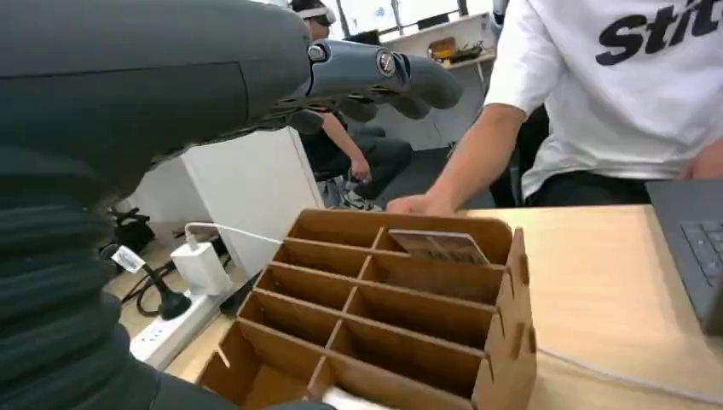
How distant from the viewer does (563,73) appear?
732mm

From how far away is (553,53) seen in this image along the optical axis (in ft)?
2.29

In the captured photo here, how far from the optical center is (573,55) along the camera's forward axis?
0.69 metres

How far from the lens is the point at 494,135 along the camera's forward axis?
67.7 cm

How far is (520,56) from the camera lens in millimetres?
695

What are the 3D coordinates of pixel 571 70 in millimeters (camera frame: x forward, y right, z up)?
(718, 413, 268)

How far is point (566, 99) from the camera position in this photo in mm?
767

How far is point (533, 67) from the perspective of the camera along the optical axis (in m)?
0.69

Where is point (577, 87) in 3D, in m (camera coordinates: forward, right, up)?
(0.740, 0.437, 0.241)

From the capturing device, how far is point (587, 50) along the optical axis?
0.68m

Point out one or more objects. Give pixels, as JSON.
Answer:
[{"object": "card", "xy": [438, 246]}]
